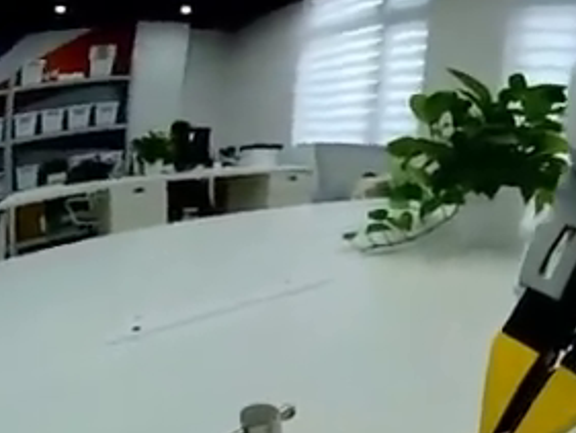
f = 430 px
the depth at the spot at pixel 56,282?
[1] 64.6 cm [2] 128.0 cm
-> 1
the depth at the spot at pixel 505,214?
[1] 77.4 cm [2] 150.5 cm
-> 1
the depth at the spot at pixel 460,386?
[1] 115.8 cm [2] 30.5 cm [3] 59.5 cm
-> 2
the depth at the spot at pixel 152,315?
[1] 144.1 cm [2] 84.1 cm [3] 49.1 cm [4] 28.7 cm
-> 3
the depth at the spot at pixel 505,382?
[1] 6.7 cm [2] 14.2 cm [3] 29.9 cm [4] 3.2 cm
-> 2
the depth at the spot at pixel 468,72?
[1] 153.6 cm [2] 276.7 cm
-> 2
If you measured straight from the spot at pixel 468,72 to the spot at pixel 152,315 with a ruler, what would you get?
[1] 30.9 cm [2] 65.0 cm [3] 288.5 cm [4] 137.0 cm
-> 3
